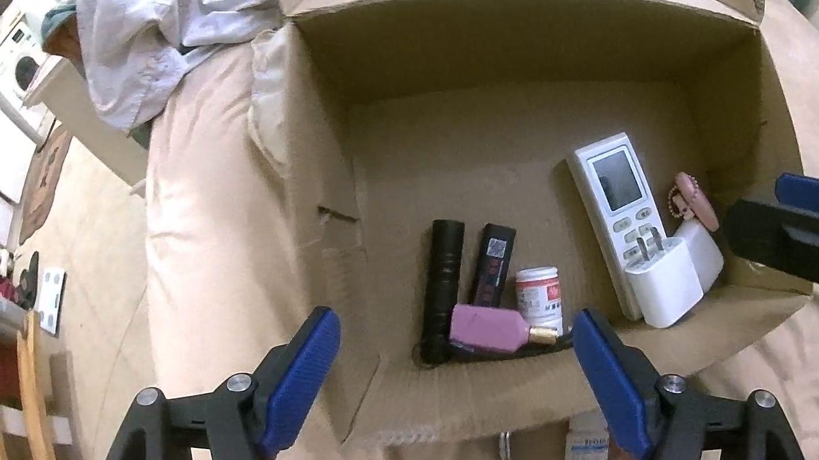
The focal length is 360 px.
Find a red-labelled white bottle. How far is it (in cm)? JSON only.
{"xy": [538, 291], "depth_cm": 19.9}
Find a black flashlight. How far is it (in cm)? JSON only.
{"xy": [440, 282], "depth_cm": 20.5}
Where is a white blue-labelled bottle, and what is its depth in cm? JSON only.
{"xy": [585, 449], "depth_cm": 16.6}
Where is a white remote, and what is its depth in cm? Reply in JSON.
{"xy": [616, 196], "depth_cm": 21.1}
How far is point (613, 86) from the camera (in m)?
0.24
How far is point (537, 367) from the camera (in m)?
0.17
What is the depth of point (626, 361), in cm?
8.0
